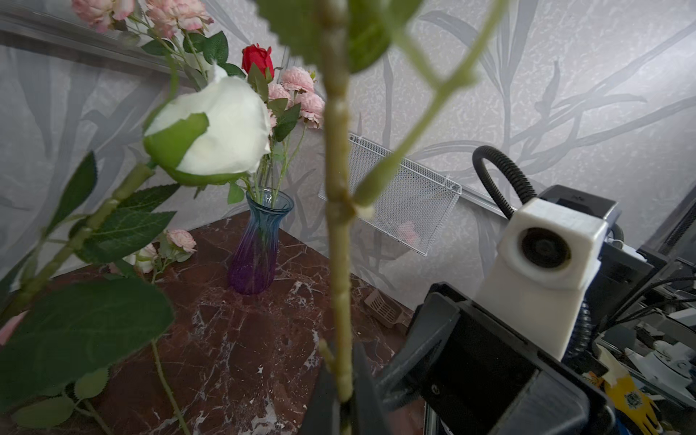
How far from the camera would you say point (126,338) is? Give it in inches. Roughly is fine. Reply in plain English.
The distance between the lens and point (126,338) is 3in.

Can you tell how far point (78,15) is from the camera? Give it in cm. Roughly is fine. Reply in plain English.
From the lens, point (78,15) is about 27cm away.

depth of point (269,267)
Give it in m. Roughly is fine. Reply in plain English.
The range from the camera to point (269,267) is 0.57m.

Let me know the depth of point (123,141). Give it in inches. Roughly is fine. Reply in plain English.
The z-distance from the camera to point (123,141) is 19in.

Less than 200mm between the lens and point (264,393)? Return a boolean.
False

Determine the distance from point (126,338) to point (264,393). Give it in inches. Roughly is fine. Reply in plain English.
Point (264,393) lies at a distance from point (126,338) of about 16in.

